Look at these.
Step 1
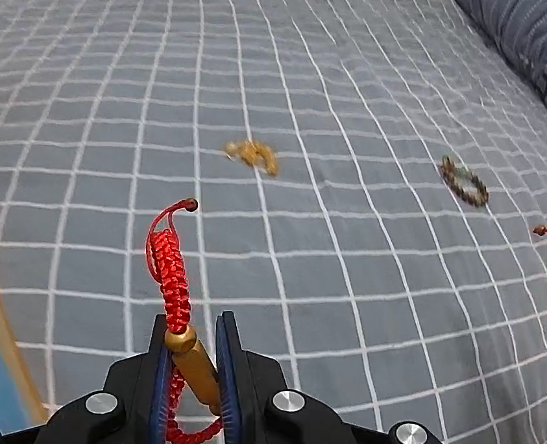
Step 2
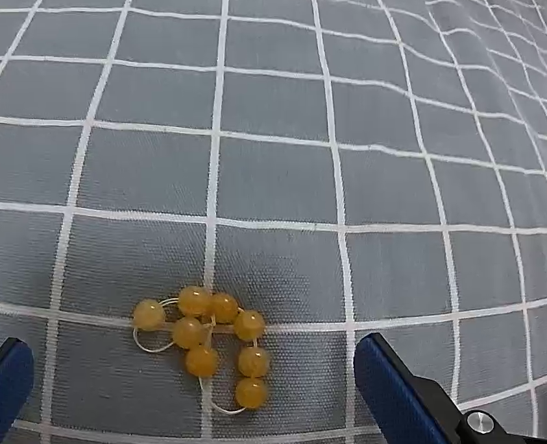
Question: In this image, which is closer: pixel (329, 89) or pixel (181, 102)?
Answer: pixel (181, 102)

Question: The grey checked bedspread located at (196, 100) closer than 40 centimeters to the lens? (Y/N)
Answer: Y

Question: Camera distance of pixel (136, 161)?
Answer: 13.9 centimeters

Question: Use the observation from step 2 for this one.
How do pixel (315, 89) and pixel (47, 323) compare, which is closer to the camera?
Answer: pixel (47, 323)

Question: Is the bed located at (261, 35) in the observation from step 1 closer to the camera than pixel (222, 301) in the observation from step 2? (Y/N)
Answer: N

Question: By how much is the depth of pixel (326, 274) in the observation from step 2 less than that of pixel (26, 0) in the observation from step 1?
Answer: 38.8 centimeters

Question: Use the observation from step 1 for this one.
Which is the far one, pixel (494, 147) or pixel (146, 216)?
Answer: pixel (494, 147)

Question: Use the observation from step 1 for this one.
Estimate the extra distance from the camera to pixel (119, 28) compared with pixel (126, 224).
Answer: 21.8 centimeters

